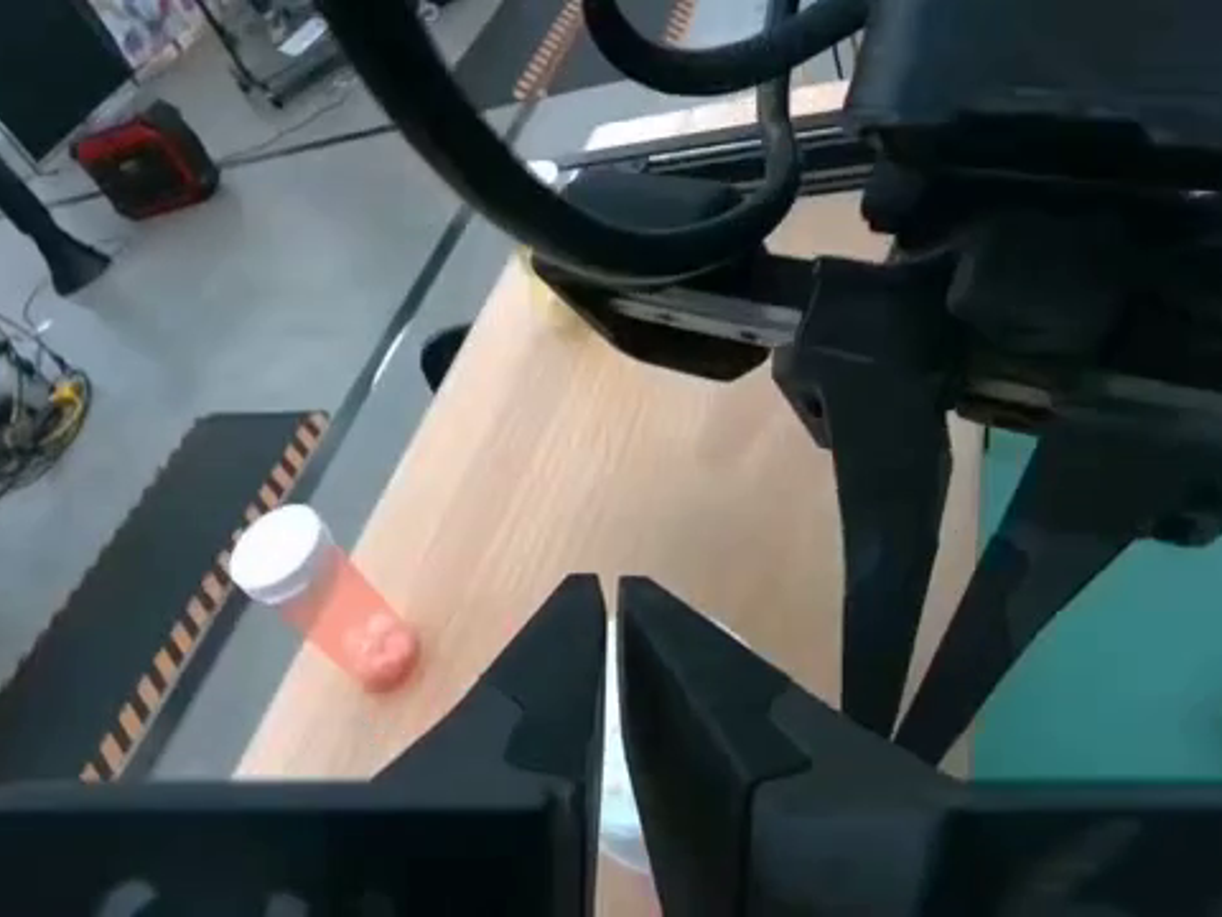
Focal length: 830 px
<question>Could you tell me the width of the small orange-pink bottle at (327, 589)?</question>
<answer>approx. 2.2 cm</answer>
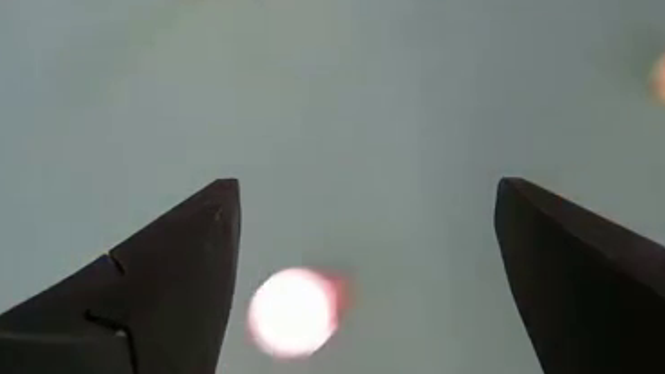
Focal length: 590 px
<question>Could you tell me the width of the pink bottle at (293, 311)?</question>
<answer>approx. 3.0 cm</answer>
